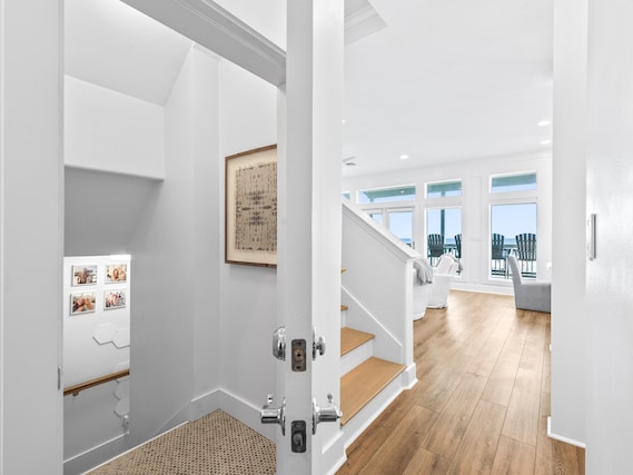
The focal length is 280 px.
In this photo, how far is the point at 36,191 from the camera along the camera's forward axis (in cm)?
85

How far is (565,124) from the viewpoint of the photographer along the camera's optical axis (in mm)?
1616

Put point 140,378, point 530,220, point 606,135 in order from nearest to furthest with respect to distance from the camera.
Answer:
point 606,135 → point 140,378 → point 530,220

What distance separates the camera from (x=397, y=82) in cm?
317

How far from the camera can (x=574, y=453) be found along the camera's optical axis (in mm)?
1538

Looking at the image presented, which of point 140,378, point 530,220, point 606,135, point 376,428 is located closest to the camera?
point 606,135

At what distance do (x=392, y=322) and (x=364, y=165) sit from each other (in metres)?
5.31

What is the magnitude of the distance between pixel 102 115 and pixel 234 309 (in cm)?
170

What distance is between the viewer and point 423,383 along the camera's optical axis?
230cm

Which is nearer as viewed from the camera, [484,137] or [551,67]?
[551,67]

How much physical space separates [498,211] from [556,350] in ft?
18.0

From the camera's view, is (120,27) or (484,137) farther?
(484,137)

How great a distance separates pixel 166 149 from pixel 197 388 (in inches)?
74.9

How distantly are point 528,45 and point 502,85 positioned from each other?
758 mm

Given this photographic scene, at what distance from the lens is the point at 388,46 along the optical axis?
2.52m

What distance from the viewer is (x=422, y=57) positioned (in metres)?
2.68

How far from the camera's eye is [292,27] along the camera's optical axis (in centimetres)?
52

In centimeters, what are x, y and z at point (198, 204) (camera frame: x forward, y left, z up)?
(218, 90, 25)

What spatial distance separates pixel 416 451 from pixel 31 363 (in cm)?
178

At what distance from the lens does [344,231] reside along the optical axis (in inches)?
107

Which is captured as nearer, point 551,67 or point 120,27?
point 120,27

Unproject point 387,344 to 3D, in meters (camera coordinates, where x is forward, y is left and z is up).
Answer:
(2.36, -0.60, -0.90)

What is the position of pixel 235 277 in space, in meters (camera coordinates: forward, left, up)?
(2.10, 0.59, -0.29)
